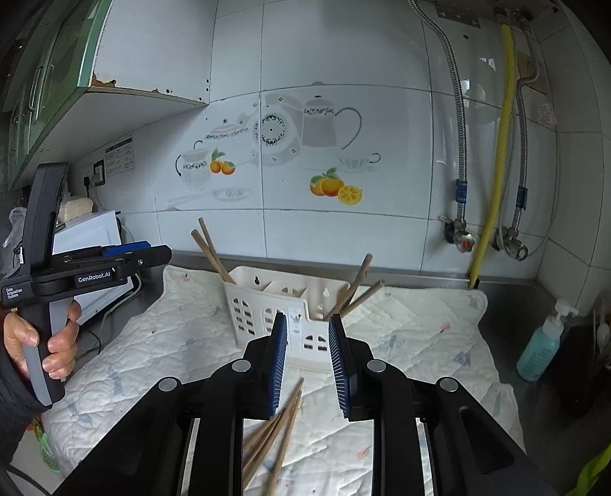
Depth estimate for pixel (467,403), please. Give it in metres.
Depth: 0.051 metres.
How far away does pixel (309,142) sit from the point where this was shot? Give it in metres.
Depth: 0.431 metres.
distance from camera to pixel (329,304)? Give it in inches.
Looks like 14.9 inches.
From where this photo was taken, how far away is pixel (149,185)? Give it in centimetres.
I'd say 55.1 centimetres.
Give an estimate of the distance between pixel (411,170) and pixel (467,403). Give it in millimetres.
About 426 millimetres apart.
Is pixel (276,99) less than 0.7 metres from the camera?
Yep.
